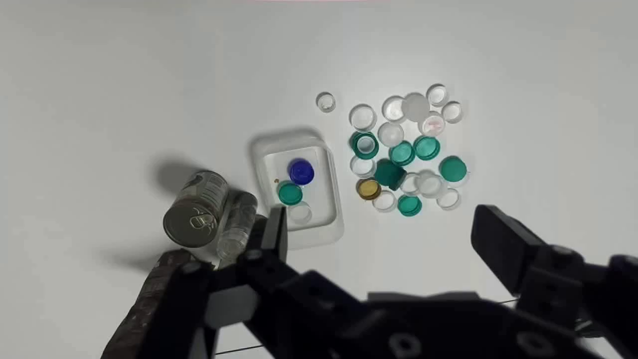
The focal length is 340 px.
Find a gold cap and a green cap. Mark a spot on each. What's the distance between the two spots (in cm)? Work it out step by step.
Gold cap: at (369, 188), depth ≈ 58.3 cm
Green cap: at (290, 194), depth ≈ 57.3 cm
Gap in the image plane ≈ 13.4 cm
Depth gap = 58.3 - 57.3 = 1.0 cm
Straight-line distance = √(gap in the image plane² + depth gap²) = √(13.4² + 1.0²) = 13.4 cm
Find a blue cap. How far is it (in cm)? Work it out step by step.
Pixel: (301, 171)
Opposite edges: (294, 159), (307, 184)
Size in the image = √((307 - 294)² + (184 - 159)²) = 28 px
True size ≈ 4.6 cm
Depth = focal length · true size / size in the image = 340 · 4.6 / 28 = 55.9 cm
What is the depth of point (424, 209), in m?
0.611
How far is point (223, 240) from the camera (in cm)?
46.6
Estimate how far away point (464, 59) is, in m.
0.500
